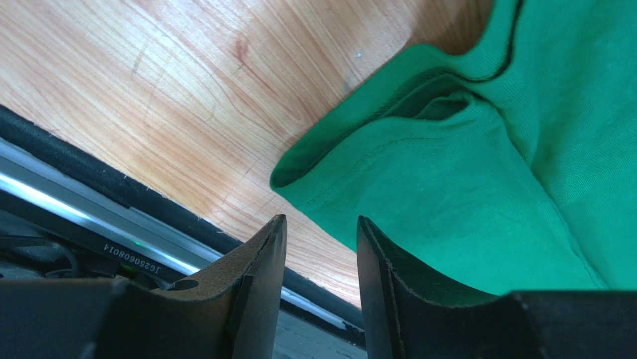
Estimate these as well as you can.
From the viewpoint of this photo, point (228, 109) is 141 millimeters away.
Measured from the camera, the farther of point (210, 223) and point (376, 289) is point (210, 223).
The distance from the camera to point (619, 56) is 133 millimeters.
